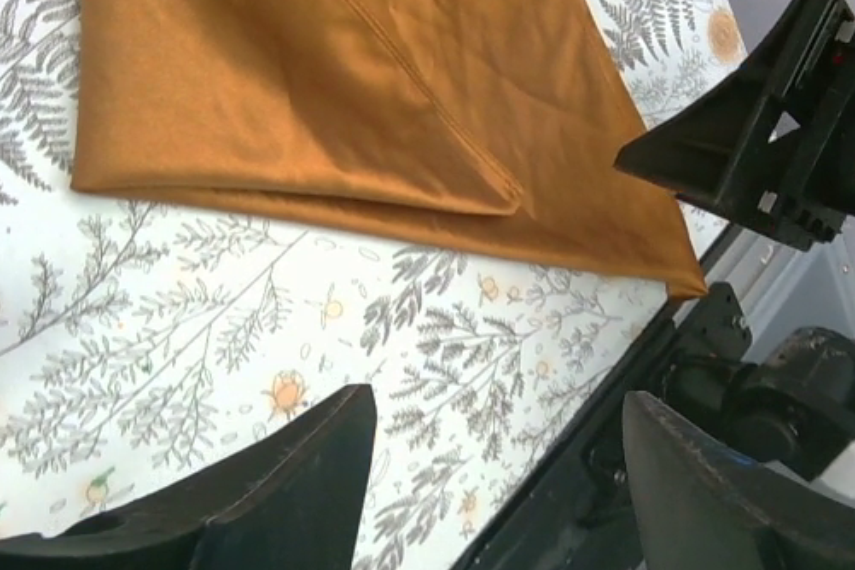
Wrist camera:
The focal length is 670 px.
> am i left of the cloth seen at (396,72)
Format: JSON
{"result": false}
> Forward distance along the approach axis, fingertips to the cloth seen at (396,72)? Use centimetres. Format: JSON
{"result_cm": 24.4}
